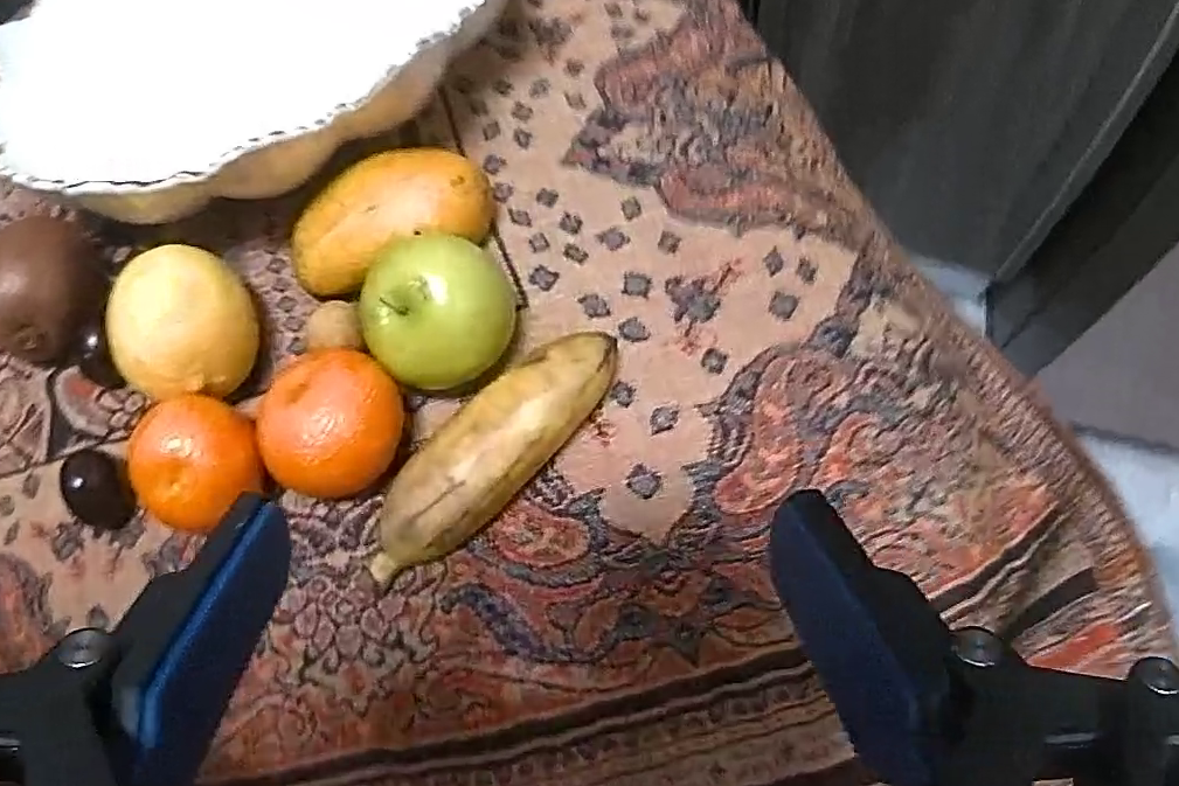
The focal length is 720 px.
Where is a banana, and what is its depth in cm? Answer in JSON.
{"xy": [474, 465], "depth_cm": 20.4}
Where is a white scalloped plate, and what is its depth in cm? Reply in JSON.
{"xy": [248, 16], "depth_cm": 34.9}
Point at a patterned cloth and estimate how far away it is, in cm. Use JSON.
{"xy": [566, 776], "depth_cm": 17.5}
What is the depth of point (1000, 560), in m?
0.192
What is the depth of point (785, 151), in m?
0.288
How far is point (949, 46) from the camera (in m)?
0.461
